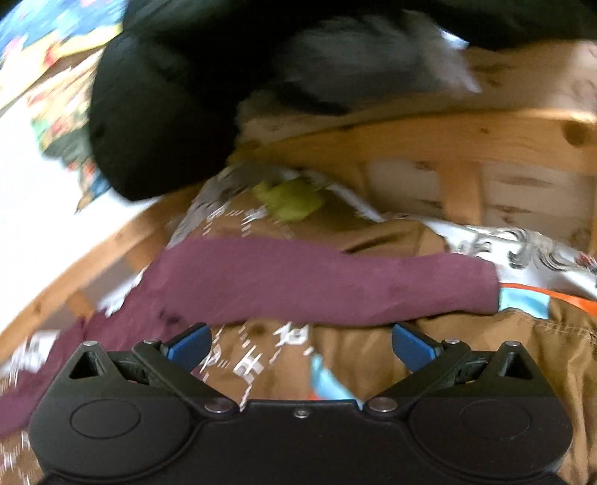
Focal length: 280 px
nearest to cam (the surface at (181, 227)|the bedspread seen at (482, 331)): bedspread seen at (482, 331)
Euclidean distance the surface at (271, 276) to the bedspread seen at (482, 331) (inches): 8
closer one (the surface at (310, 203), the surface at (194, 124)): surface at (194, 124)
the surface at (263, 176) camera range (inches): 18
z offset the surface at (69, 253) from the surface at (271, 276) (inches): 8
